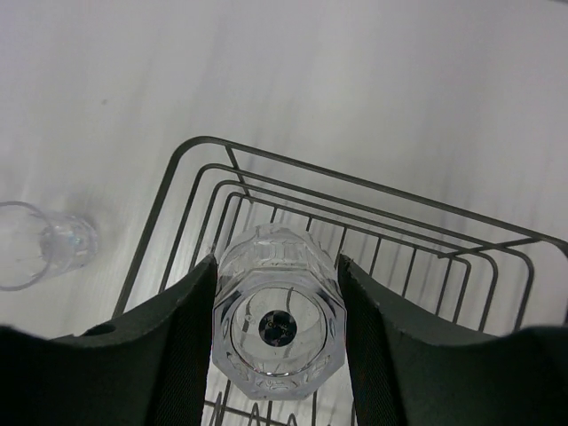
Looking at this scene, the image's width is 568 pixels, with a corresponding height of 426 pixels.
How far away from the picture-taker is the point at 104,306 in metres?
0.307

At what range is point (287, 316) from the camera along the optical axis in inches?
4.72

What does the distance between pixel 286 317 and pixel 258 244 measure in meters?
0.029

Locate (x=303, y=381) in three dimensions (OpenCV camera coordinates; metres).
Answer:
(0.007, 0.057, 0.118)

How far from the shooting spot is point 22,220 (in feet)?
1.003

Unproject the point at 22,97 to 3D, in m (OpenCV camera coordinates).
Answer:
(-0.242, -0.109, 0.320)

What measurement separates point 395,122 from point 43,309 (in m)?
0.360

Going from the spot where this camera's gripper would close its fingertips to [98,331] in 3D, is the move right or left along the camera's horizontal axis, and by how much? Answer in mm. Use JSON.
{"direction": "left", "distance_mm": 37}

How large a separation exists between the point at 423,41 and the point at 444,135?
91mm

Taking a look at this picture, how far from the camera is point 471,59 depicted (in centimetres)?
31.8

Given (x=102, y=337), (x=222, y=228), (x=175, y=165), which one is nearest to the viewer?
(x=102, y=337)

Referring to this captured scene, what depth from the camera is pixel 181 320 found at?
9.1cm

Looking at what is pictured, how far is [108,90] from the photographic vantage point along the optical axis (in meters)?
0.320

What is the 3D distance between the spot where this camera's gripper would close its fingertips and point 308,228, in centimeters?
16.0

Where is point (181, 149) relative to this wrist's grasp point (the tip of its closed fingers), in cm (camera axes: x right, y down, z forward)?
(-5.7, -5.8, 5.4)

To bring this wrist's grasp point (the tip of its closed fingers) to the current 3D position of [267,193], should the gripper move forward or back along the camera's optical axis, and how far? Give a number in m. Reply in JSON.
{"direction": "forward", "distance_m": 0.158}

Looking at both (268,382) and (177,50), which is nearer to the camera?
(268,382)

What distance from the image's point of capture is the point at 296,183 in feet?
1.023

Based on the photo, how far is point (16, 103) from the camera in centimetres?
32.0

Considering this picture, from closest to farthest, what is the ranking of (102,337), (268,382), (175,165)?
(102,337)
(268,382)
(175,165)

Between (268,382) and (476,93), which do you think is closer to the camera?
(268,382)

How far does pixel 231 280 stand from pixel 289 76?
0.249 meters

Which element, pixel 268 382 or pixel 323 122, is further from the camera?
pixel 323 122

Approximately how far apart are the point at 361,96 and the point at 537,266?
21.9cm

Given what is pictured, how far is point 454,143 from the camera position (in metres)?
0.314

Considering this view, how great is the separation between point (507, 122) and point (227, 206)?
266 millimetres

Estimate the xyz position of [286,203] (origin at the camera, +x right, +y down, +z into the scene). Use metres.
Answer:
(0.003, -0.009, 0.309)
